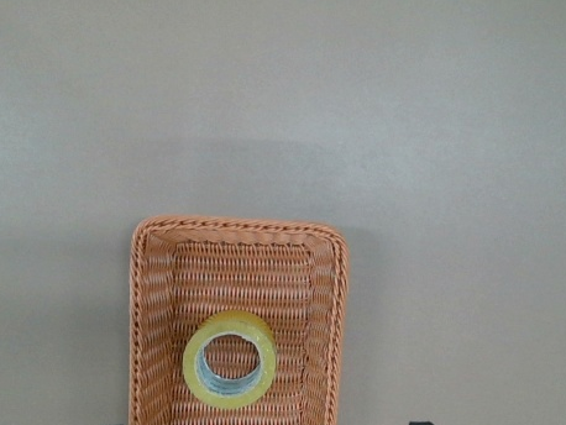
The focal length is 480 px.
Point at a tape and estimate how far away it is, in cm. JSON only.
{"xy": [194, 367], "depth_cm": 56.2}
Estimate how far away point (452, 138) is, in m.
0.58
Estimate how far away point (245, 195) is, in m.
0.59
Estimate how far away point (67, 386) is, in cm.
61.5
